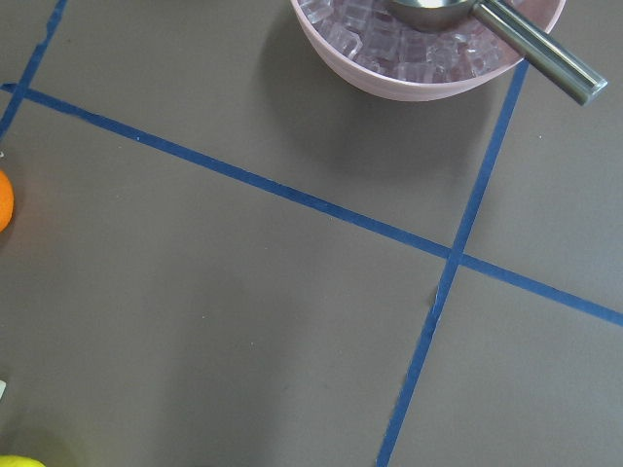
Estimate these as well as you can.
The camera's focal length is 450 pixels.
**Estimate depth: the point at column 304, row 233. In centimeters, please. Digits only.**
38.0

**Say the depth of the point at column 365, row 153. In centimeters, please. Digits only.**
38.7

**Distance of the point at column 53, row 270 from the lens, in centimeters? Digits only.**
37.5

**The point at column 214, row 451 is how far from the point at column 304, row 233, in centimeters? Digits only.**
19.0

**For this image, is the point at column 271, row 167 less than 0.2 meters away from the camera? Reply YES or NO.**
NO

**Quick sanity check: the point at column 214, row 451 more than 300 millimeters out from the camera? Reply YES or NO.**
YES

